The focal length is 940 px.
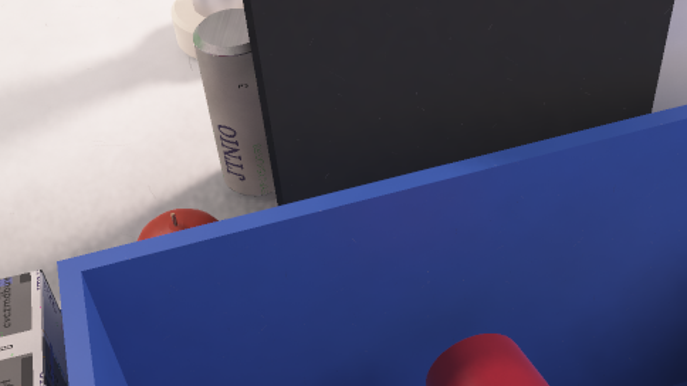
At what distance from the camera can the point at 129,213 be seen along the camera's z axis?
0.699m

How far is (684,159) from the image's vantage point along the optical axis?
1.362 ft

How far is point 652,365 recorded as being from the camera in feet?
1.735

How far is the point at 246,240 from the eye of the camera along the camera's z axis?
0.372 meters

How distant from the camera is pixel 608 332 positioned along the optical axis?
0.492 m
